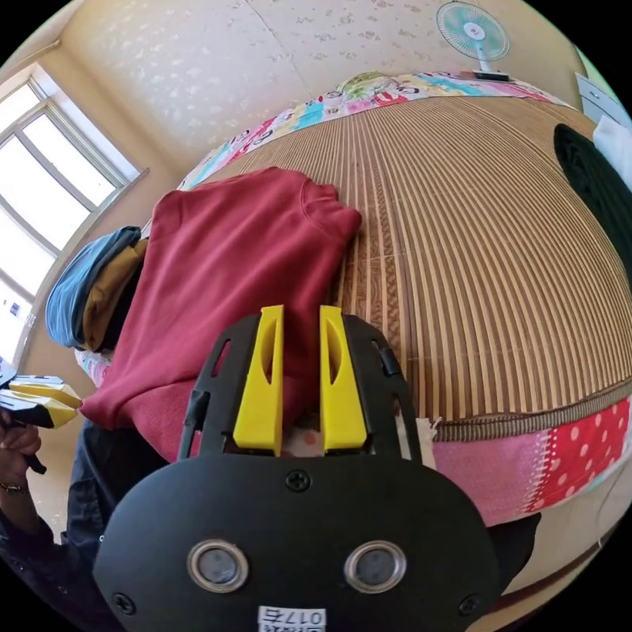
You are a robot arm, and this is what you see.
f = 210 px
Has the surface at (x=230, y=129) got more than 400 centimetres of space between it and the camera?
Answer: No.
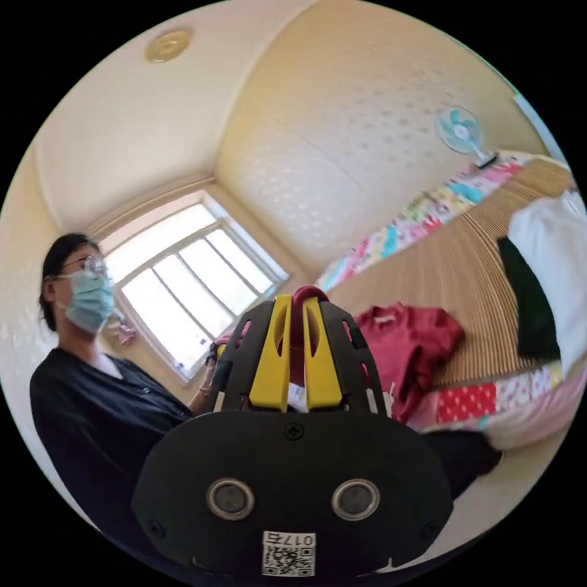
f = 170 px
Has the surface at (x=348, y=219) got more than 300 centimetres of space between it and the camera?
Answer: No.
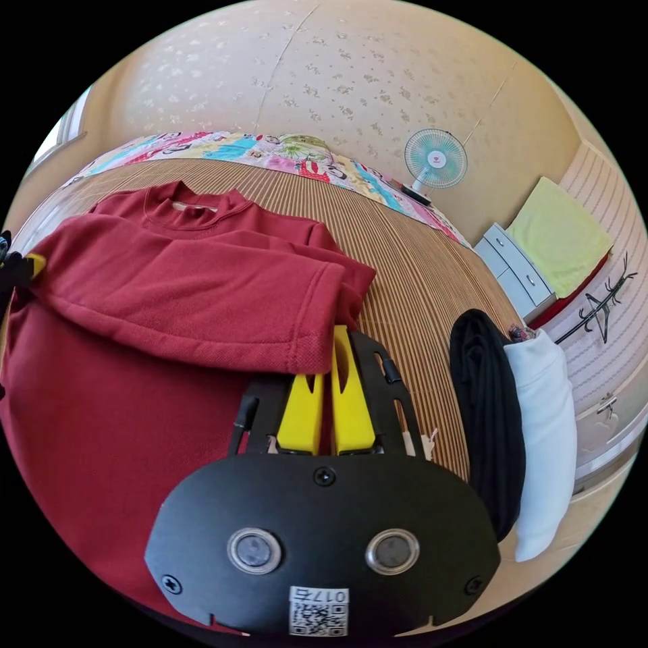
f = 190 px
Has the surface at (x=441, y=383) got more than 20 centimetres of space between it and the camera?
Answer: Yes.
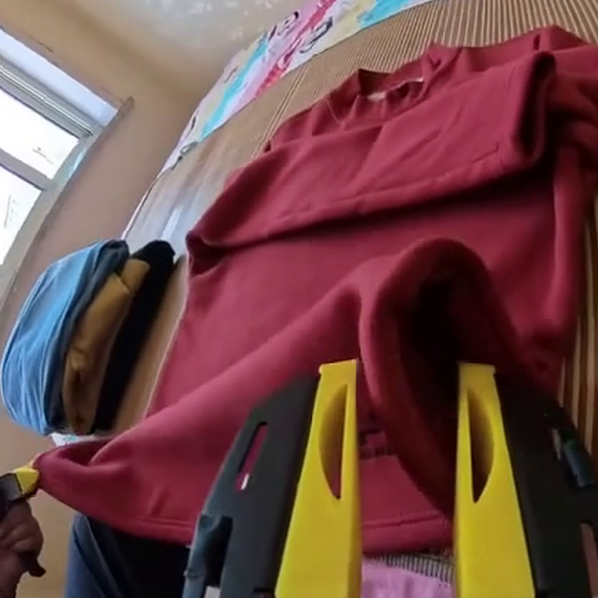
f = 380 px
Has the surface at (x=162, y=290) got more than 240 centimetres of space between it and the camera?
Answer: No.
